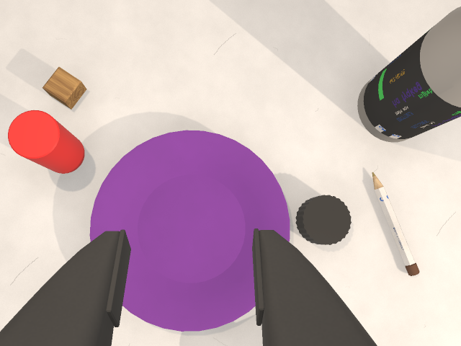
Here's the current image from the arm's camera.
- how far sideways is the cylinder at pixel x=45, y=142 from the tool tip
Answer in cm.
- left: 11.8cm
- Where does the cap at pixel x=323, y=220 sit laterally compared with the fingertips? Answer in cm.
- right: 9.6cm
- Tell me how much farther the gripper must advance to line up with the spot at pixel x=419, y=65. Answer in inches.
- 7.2in
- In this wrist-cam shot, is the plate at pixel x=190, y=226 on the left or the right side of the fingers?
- left
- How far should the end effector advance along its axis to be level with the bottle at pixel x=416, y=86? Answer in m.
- 0.180m
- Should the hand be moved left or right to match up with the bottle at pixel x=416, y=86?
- right
